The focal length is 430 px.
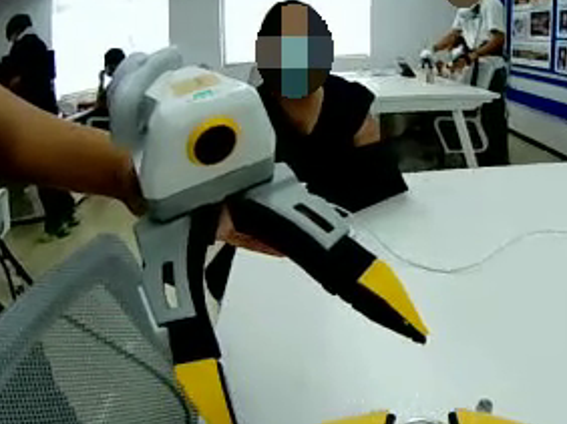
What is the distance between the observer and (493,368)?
0.336 metres

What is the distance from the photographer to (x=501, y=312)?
408 millimetres

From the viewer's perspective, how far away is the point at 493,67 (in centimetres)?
232.7

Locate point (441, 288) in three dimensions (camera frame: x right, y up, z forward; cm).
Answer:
(18.4, -9.2, 47.3)

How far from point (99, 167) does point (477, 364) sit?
0.368 metres

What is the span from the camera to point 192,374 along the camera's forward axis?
18.2 centimetres

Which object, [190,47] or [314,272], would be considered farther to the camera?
[190,47]

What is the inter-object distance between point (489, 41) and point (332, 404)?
2.606 metres

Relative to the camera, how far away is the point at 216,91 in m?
0.199

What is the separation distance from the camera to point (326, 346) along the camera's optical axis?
1.364 feet

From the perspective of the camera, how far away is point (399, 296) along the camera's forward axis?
0.681ft

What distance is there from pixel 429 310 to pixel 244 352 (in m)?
0.207

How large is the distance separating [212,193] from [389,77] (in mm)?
3336

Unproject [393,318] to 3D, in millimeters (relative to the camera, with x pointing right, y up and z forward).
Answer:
(54, -54, 205)

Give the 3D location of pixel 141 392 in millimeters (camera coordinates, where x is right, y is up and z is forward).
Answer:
(-143, -161, 358)

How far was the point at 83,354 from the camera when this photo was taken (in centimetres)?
32.1

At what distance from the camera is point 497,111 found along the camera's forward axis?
2.262m

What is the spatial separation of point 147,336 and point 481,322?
343 millimetres

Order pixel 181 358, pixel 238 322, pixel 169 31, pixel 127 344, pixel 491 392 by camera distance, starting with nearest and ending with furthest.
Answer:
pixel 181 358 < pixel 491 392 < pixel 127 344 < pixel 238 322 < pixel 169 31

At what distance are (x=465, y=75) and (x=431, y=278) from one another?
2534mm

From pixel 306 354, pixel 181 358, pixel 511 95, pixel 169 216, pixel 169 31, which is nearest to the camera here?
pixel 181 358

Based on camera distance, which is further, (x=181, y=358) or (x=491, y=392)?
(x=491, y=392)
